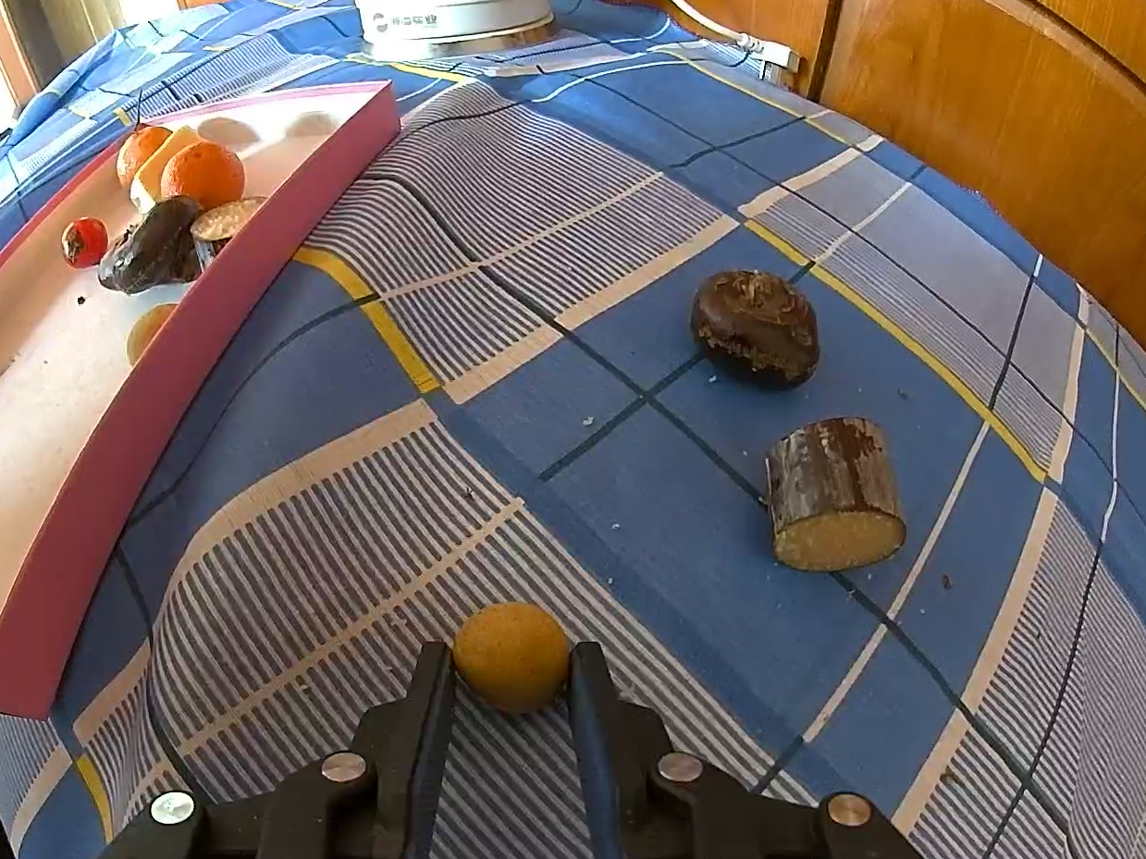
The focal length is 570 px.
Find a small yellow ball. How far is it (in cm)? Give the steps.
Location: (511, 656)
Edges: (475, 612), (555, 700)
Size in pixels = sqrt((555 - 475)^2 + (700 - 612)^2) = 119 px
Actual size ≈ 2.5 cm
Depth = focal length * actual size / size in pixels = 570 * 2.5 / 119 = 12.0 cm
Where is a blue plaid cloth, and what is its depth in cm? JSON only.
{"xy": [614, 250], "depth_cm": 19.4}
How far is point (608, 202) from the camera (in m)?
0.208
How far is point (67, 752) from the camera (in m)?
0.115
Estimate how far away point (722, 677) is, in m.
0.126
